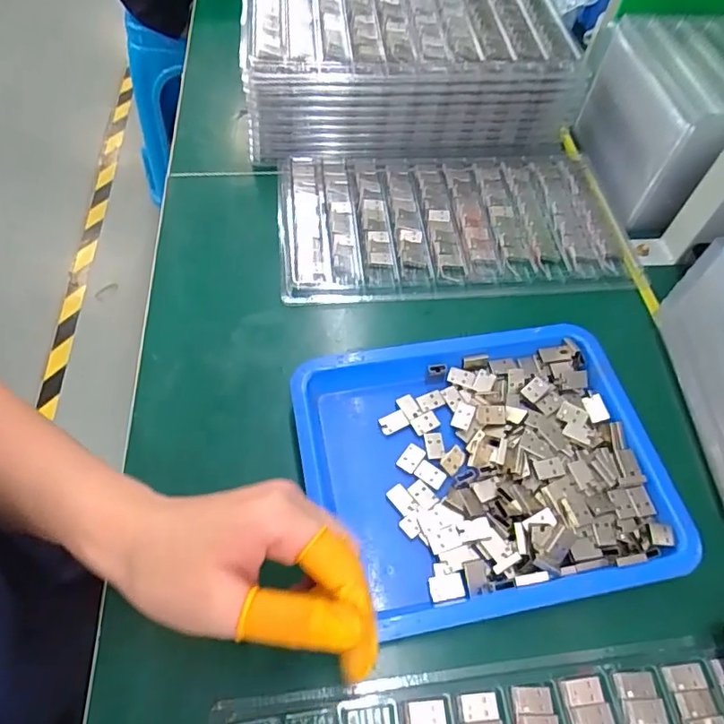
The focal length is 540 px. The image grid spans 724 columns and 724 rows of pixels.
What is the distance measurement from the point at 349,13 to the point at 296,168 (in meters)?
0.140

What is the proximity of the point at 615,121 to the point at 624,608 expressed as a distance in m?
0.456

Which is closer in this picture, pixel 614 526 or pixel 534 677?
pixel 534 677

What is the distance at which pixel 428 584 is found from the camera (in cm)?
30.0

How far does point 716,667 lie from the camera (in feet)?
0.944

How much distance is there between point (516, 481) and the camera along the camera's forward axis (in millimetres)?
328

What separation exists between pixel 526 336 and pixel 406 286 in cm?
10.3

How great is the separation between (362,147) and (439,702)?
0.438 m

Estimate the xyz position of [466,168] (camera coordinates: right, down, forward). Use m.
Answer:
(0.098, -0.180, 0.501)

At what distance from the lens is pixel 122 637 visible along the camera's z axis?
268 millimetres

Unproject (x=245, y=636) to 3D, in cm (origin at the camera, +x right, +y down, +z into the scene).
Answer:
(-4.7, 11.1, 21.7)

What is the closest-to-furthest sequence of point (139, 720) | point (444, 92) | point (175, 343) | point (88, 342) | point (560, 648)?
point (139, 720)
point (560, 648)
point (175, 343)
point (444, 92)
point (88, 342)

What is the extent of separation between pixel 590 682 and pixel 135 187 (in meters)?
1.692

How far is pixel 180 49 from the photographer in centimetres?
116.1

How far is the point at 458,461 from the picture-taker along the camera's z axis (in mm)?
342

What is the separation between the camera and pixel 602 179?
23.08 inches

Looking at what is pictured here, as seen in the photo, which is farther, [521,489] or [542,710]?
[521,489]

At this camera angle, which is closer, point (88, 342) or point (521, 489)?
point (521, 489)

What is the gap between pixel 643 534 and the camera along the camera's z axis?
30.8 centimetres

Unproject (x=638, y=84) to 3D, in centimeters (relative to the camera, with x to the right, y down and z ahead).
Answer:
(26.2, -26.2, 50.8)

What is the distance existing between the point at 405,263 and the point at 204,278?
16.1 centimetres

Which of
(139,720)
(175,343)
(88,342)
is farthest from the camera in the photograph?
(88,342)

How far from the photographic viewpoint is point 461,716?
0.889 ft
